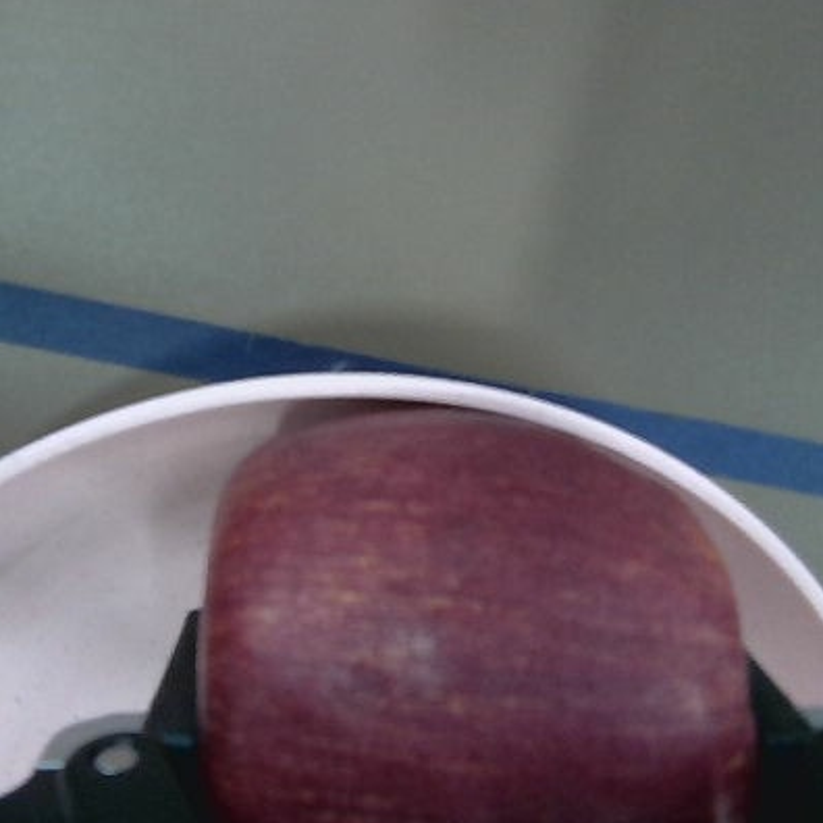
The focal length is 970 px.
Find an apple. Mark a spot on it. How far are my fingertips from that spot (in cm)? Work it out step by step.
Where the fingertips would meet: at (450, 656), depth ≈ 15.9 cm
Apple: at (468, 632), depth ≈ 10.8 cm
Forward = object depth - fingertip depth = 10.8 - 15.9 = -5.1 cm
Right of the fingertips ≈ -0.2 cm
Down from the fingertips ≈ -1.5 cm
Total distance = sqrt(forward^2 + right^2 + down^2) = sqrt((-5.1)^2 + (-0.2)^2 + (-1.5)^2) = 5.3 cm
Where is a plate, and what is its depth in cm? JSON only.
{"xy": [11, 570], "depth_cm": 15.7}
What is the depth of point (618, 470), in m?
0.13
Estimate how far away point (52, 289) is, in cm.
15.5
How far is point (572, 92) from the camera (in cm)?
15.3
